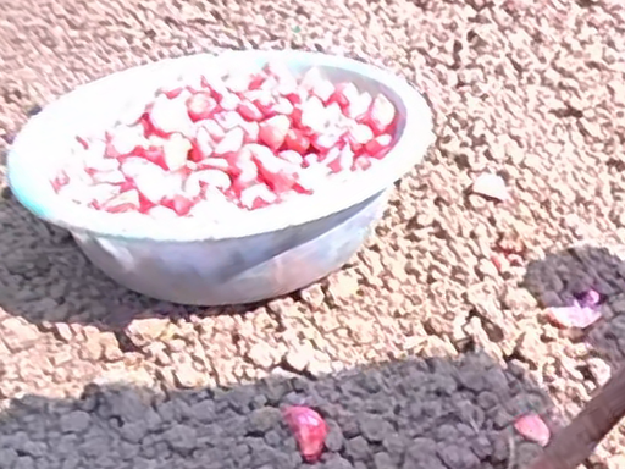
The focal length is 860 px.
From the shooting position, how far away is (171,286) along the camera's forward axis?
616mm

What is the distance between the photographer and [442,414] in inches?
21.24

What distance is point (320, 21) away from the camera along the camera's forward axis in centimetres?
116.3

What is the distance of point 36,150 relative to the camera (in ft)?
2.35

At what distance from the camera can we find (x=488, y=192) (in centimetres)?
76.2

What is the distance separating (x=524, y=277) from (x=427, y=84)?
0.36m

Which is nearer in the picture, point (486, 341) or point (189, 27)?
point (486, 341)

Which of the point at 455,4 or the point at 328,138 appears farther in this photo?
the point at 455,4

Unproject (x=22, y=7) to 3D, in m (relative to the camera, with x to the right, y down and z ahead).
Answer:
(-0.436, -0.340, 1.299)

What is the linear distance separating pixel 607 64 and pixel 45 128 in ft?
1.98

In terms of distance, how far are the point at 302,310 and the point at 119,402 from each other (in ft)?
0.49

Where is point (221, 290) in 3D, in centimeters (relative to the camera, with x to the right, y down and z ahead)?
(-6.5, 4.0, 61.7)

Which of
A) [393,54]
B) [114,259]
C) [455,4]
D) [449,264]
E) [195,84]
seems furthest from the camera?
[455,4]

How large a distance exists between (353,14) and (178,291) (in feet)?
2.25

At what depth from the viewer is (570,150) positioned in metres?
0.82

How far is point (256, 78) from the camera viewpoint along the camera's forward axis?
787 millimetres

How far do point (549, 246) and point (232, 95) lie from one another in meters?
0.31

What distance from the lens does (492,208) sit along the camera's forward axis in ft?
2.43

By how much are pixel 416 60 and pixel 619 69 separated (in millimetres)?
226

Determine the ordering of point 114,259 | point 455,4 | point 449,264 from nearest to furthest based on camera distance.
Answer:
1. point 114,259
2. point 449,264
3. point 455,4

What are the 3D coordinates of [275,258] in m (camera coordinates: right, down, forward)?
(-0.026, 0.017, 0.596)

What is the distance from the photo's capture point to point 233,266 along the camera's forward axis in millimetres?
589

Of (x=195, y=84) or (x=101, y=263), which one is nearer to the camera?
(x=101, y=263)
